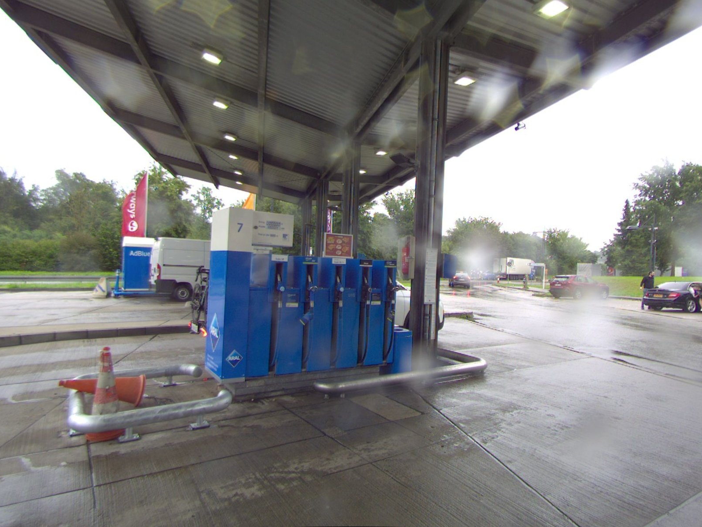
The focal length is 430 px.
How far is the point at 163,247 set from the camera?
55.4ft

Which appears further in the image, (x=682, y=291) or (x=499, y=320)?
(x=682, y=291)

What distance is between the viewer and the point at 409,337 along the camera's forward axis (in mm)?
6441

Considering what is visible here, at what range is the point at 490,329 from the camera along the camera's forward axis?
10243 mm

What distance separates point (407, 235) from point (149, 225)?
40.6 m

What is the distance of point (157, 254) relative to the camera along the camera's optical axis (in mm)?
16742

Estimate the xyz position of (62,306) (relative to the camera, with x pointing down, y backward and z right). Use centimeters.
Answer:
(127, -1326, -882)

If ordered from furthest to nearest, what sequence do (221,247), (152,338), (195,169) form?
(195,169) > (152,338) > (221,247)

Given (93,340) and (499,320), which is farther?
(499,320)

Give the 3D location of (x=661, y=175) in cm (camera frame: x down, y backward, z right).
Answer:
(-950, -4853, 3498)

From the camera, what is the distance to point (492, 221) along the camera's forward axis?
3089 inches

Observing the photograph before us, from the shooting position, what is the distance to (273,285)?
485cm

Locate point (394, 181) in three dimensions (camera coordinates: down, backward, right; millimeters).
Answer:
(-3629, -19992, 2016)

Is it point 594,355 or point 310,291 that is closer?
point 310,291

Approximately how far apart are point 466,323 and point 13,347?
9.61 metres

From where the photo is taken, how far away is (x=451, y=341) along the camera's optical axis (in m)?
8.43

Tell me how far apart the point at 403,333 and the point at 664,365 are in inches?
177

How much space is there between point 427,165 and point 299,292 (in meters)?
2.80

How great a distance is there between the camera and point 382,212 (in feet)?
217

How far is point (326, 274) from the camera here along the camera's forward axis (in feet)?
17.3

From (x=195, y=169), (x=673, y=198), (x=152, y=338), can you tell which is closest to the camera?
(x=152, y=338)

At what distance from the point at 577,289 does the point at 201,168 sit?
25.3 meters

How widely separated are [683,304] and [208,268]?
889 inches
